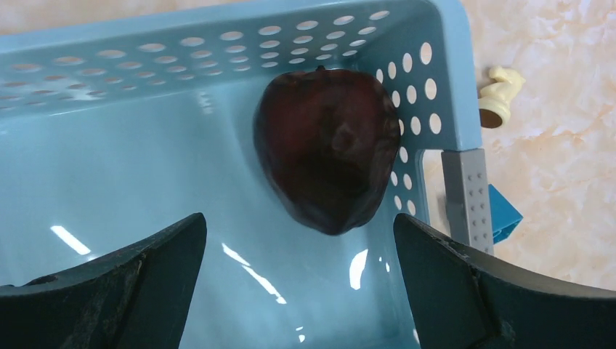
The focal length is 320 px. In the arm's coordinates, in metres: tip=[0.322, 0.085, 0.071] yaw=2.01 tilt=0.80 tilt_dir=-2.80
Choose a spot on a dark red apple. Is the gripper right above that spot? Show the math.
Dark red apple: pixel (326, 120)
Spot straight below the gripper: (298, 217)
Gap right in the picture ≈ 0.010 m
Gap up in the picture ≈ 0.045 m
Picture right, in the arm's axes = (cos(yaw), sin(yaw)) = (cos(2.01), sin(2.01)) = (-0.425, 0.905)
Picture up, in the arm's axes = (-sin(yaw), cos(yaw)) = (-0.905, -0.425)
Move = gap right × picture right + gap up × picture up = 0.010 × (-0.425, 0.905) + 0.045 × (-0.905, -0.425) = (-0.045, -0.010) m
Target = tip + move = (0.322, 0.085) + (-0.045, -0.010) = (0.277, 0.075) m
Length of the move = √((-0.045)² + (-0.010)²) = 0.046 m
Lined up (within 0.02 m)? 0.046 ≥ 0.02, so no
